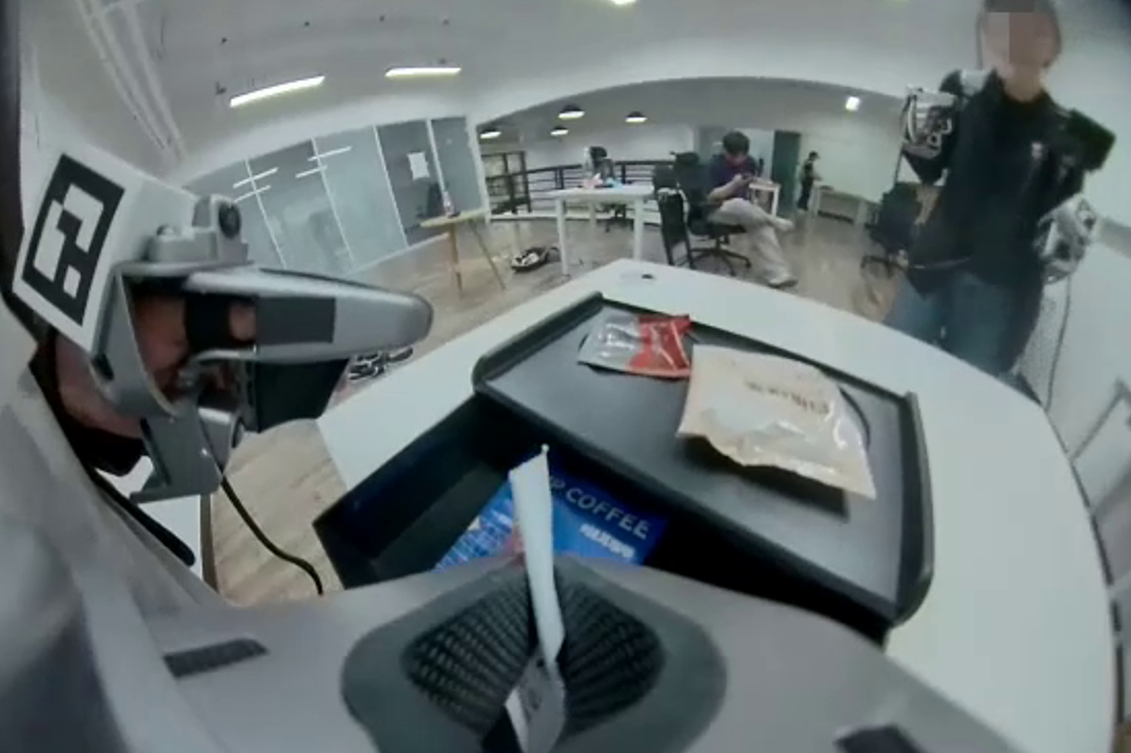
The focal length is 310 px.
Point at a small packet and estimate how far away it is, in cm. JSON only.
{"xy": [649, 345], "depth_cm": 19.6}
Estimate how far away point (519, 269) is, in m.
3.054
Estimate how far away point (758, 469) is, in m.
0.118
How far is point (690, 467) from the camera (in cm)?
12.5
